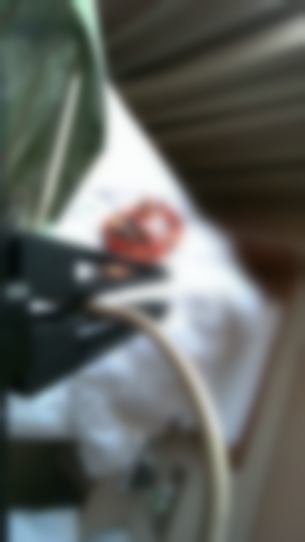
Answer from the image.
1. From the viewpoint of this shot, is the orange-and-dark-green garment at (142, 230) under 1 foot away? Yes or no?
no
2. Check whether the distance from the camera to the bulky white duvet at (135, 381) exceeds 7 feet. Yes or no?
no
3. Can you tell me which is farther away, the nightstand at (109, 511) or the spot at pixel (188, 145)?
spot at pixel (188, 145)
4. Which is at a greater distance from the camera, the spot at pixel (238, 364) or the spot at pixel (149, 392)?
spot at pixel (238, 364)
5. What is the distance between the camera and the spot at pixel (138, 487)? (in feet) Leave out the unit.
4.9
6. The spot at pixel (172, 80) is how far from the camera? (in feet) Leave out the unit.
4.8
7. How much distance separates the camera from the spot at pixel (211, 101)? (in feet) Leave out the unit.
5.0
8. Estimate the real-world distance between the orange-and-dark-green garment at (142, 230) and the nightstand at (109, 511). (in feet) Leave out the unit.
5.0
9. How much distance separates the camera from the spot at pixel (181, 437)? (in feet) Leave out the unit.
5.3
